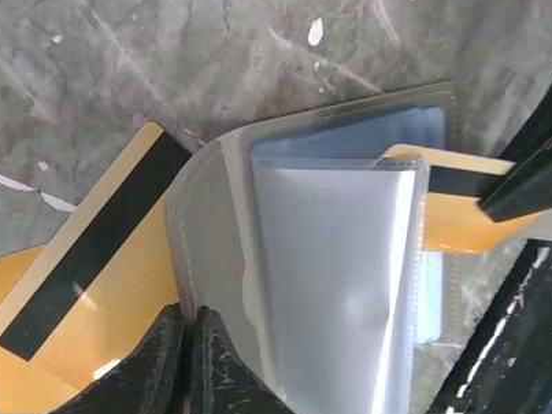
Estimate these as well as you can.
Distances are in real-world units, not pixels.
1. How much is the distance from pixel (421, 333) to pixel (273, 335)?
Roughly 3.2 inches
2. How much is the distance from pixel (481, 235) to pixel (104, 303)?
Roughly 5.1 inches
3. How much is the distance from pixel (71, 193) to pixel (154, 128)?
Roughly 1.3 inches
4. Tell me the distance from the camera to pixel (71, 193).
Roughly 7.0 inches
5. Which one is farther, camera-wise: pixel (154, 128) or pixel (421, 333)?
Pixel (421, 333)
6. depth from camera for pixel (414, 114)
Roughly 8.6 inches
7. how far away is pixel (481, 235) from the camera in this shot
Roughly 8.3 inches
8. i need the depth for pixel (273, 335)
Roughly 7.8 inches
